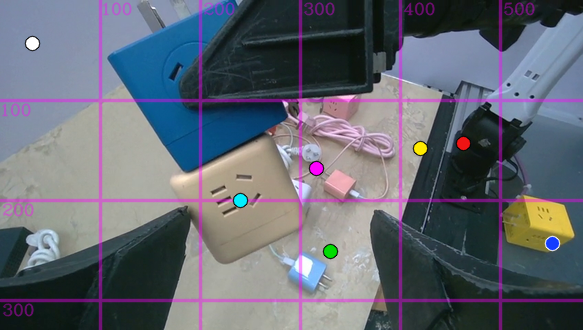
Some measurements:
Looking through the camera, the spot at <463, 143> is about 21.0 in away.
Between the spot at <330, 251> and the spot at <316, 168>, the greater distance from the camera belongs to the spot at <316, 168>.
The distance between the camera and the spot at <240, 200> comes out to 5.8 in.
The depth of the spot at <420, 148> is 23.9 in.
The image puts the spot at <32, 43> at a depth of 20.6 in.
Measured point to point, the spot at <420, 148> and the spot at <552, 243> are 10.3 in apart.
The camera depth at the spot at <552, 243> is 17.4 in.
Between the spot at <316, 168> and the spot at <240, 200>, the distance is 16.6 in.
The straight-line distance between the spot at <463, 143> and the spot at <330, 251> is 12.4 in.
